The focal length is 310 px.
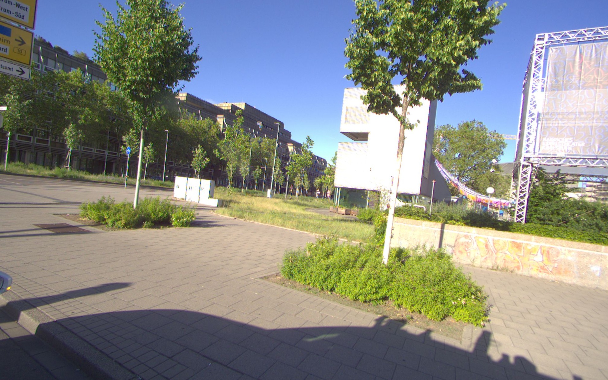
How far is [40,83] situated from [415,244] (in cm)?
6019

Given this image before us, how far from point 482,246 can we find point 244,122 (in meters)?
22.2

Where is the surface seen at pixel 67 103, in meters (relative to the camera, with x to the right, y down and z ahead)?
(-39.81, -15.27, 52.28)

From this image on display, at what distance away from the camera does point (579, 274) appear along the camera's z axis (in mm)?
6905

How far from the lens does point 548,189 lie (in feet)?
45.3

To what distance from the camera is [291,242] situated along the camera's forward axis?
27.0 ft

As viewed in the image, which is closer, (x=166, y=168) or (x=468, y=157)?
(x=468, y=157)

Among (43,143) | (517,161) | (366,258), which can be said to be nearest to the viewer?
(366,258)

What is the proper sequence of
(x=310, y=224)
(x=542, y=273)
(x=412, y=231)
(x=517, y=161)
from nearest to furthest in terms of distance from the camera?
(x=542, y=273), (x=412, y=231), (x=310, y=224), (x=517, y=161)

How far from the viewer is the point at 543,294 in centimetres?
586

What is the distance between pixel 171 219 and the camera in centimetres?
861

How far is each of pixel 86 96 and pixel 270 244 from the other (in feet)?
197

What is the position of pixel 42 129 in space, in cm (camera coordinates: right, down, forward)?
(-4612, -1157, 5487)

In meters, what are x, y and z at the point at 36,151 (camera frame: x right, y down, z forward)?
(-46.73, -7.87, 54.40)

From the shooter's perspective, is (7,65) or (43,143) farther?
(43,143)

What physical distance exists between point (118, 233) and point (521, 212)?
15.4 metres

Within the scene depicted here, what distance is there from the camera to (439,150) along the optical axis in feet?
260

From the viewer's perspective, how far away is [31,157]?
5976 centimetres

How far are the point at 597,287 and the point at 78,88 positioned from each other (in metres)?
63.0

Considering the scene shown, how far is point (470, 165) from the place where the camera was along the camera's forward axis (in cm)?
6507

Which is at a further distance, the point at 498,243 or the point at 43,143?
the point at 43,143

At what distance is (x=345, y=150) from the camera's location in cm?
3549

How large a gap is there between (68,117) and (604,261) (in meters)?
60.0
